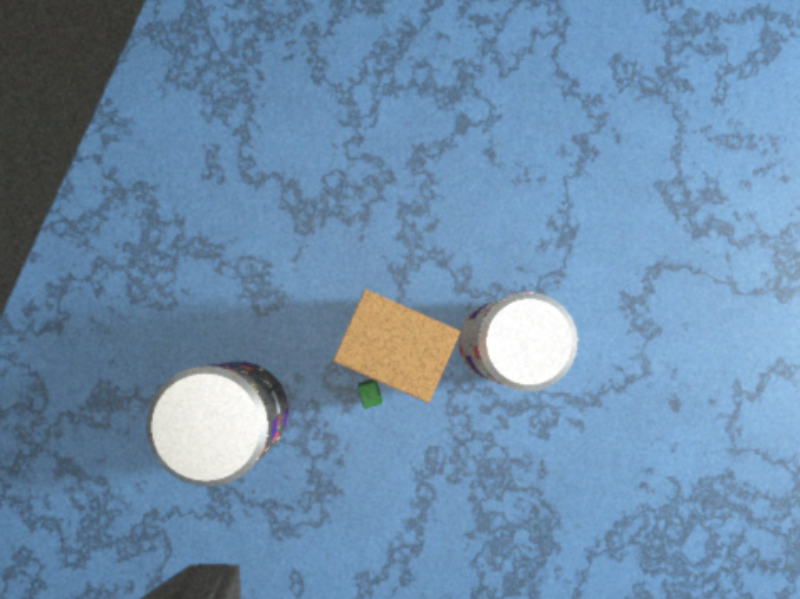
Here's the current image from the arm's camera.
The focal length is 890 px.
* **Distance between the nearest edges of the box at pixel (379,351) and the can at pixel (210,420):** 4.5 cm
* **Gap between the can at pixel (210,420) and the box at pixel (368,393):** 4.9 cm
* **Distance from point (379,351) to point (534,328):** 8.3 cm
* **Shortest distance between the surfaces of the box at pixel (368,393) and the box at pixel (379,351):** 0.4 cm
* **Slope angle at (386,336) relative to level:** 0 deg
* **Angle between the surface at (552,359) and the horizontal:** 0 deg
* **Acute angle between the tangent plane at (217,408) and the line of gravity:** 90 deg
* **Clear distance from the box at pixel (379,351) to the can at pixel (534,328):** 1.1 cm
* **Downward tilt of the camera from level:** 87 deg
